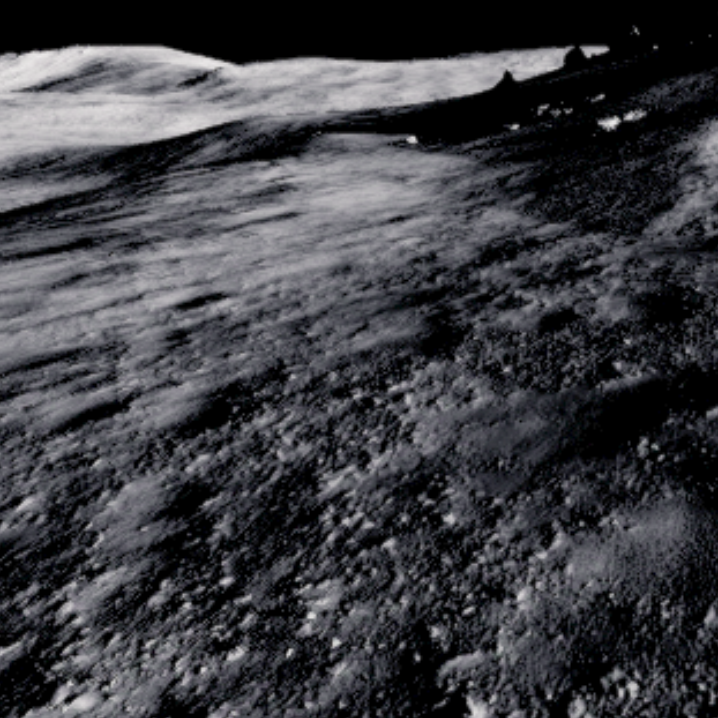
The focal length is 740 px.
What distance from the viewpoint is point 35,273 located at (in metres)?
11.8

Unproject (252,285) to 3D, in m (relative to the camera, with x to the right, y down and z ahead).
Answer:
(-1.42, -1.04, 10.30)

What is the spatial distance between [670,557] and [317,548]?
169cm

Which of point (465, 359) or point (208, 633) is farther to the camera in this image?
point (465, 359)

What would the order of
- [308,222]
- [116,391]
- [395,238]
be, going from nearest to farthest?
[116,391], [395,238], [308,222]

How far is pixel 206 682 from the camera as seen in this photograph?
3.02m

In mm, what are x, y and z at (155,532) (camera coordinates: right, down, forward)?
(-1081, 928, 4212)

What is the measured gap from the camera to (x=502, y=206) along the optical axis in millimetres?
14723

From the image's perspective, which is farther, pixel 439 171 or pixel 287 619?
pixel 439 171

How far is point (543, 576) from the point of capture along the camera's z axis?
322cm

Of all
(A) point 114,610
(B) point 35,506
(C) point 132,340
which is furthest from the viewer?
(C) point 132,340

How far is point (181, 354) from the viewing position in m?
7.62

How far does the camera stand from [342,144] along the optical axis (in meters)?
39.5

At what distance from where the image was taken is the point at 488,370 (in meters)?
5.87

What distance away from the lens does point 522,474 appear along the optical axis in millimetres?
4132

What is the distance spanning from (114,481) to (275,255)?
7.54 meters

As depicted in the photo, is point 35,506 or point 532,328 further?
point 532,328

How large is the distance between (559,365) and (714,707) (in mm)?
3532

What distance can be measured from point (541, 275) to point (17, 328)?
242 inches

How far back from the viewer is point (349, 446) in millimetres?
4898

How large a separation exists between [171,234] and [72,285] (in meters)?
3.90

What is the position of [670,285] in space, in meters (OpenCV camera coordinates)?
(3.29, -0.79, 7.45)

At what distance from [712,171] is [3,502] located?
513 inches
